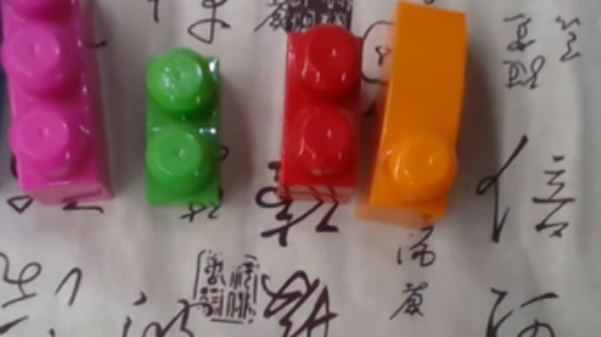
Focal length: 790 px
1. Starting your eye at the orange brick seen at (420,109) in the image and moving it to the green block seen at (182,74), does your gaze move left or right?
left
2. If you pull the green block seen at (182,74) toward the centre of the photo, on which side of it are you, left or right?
right
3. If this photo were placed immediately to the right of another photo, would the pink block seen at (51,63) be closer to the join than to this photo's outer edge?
yes
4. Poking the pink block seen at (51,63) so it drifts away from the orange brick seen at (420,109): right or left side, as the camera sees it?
right
